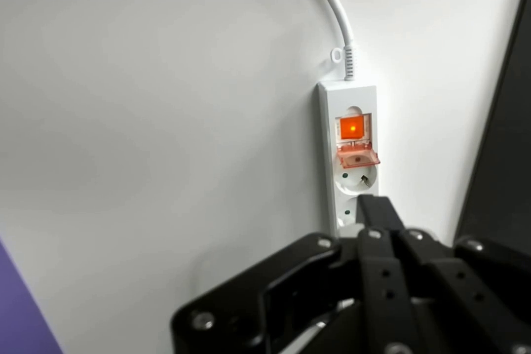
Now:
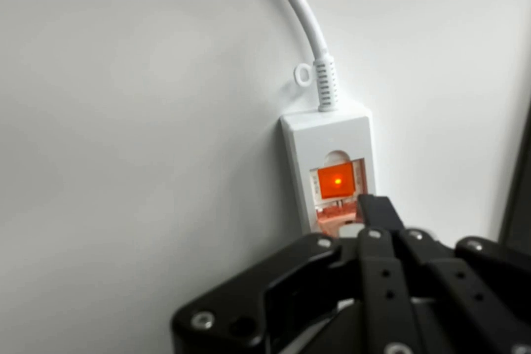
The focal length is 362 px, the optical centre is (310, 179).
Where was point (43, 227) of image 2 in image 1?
[157, 144]
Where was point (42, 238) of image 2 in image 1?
[155, 152]
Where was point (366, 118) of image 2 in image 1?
[375, 87]
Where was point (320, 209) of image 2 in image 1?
[339, 146]
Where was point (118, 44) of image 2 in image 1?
[219, 27]
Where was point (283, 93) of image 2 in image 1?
[320, 67]
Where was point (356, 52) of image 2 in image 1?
[373, 41]
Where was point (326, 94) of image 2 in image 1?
[350, 69]
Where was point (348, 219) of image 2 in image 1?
[358, 154]
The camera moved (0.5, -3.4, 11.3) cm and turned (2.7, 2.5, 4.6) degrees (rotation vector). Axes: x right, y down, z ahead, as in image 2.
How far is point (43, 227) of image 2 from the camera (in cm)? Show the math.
Same point in image 1: (157, 144)
Lens distortion: small
Without the rotation = (157, 144) rotated by (-2.7, -2.5, -4.6) degrees = (137, 174)
Shift in x = 137 - 43 = 94 px
Pixels from centre = 137 - 310 = -173 px
Depth = (focal length * move right - pixels from centre * move ahead) / shift = (362 * 0.5 - (-173) * 11.3) / 94 = (181 - (-1954.9)) / 94 = 2135.9 / 94 = 22.7 cm
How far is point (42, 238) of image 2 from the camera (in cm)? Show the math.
Same point in image 1: (155, 152)
Lens distortion: small
Without the rotation = (155, 152) rotated by (-2.7, -2.5, -4.6) degrees = (135, 182)
Shift in x = 135 - 42 = 93 px
Pixels from centre = 135 - 310 = -175 px
Depth = (focal length * move right - pixels from centre * move ahead) / shift = (362 * 0.5 - (-175) * 11.3) / 93 = (181 - (-1977.5)) / 93 = 2158.5 / 93 = 23.2 cm
